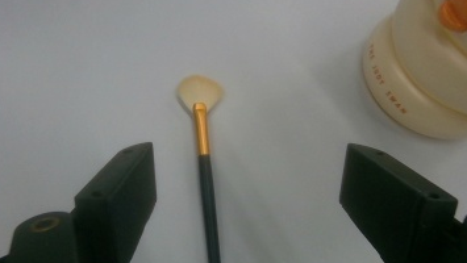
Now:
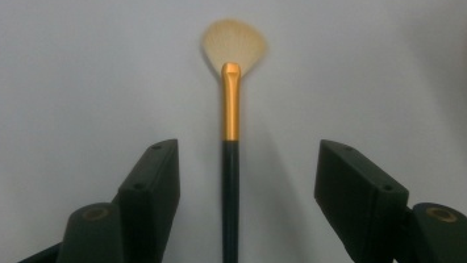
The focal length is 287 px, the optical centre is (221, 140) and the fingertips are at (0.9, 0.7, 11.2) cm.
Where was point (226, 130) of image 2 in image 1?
[200, 149]
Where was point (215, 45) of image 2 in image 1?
[186, 92]
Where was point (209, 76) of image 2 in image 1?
[184, 114]
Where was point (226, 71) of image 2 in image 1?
[196, 108]
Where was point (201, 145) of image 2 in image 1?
[181, 163]
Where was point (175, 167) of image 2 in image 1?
[149, 171]
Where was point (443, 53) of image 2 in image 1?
[344, 88]
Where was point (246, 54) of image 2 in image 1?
[209, 97]
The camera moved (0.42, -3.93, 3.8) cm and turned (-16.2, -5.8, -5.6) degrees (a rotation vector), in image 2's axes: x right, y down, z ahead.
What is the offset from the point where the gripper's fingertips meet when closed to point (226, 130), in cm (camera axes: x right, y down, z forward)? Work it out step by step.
Match in image 1: (200, 149)
Lens distortion: small
Without the rotation = (200, 149) rotated by (16.2, 5.8, 5.6) degrees = (232, 66)
Parallax in y = 66 - 130 = -64 px
Pixels from centre = 66 - 140 = -74 px
Depth = (focal length * move down - pixels from centre * move ahead) / parallax = (287 * (-3.93) - (-74) * 3.8) / (-64) = (-1127.91 - (-281.2)) / (-64) = -846.71 / (-64) = 13.2 cm
Right of the camera = (x - centre x) * depth / focal length = (226 - 221) * 13.2 / 287 = 0.2 cm
Down from the camera = (y - centre y) * depth / focal length = (130 - 140) * 13.2 / 287 = -0.5 cm
Offset = (right, down, depth) - fingertips = (0.2, -0.5, 13.2) - (0.9, 0.7, 11.2) = (-0.7, -1.2, 2.0) cm
Would closing now pinch that exact spot? no
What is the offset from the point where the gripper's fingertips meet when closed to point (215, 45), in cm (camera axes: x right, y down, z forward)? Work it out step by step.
Match in image 1: (186, 92)
Lens distortion: small
Without the rotation = (186, 92) rotated by (16.2, 5.8, 5.6) degrees = (223, 0)
Parallax in y = 0 - 45 = -45 px
Pixels from centre = 0 - 140 = -140 px
Depth = (focal length * move down - pixels from centre * move ahead) / parallax = (287 * (-3.93) - (-140) * 3.8) / (-45) = (-1127.91 - (-532)) / (-45) = -595.91 / (-45) = 13.2 cm
Right of the camera = (x - centre x) * depth / focal length = (215 - 221) * 13.2 / 287 = -0.3 cm
Down from the camera = (y - centre y) * depth / focal length = (45 - 140) * 13.2 / 287 = -4.4 cm
Offset = (right, down, depth) - fingertips = (-0.3, -4.4, 13.2) - (0.9, 0.7, 11.2) = (-1.2, -5.1, 2.0) cm
Would closing now pinch that exact spot? no
